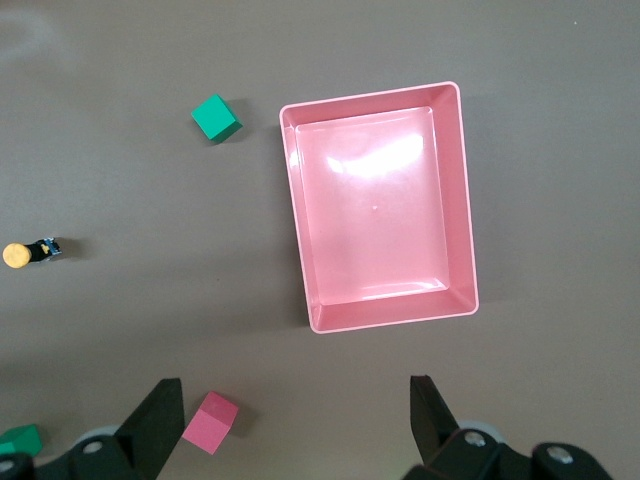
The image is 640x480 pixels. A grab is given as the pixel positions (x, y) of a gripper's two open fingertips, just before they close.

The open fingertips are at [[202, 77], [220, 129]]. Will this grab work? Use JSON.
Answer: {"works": false, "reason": "finger_hits_object"}

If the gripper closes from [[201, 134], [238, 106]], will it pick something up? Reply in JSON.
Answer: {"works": true}

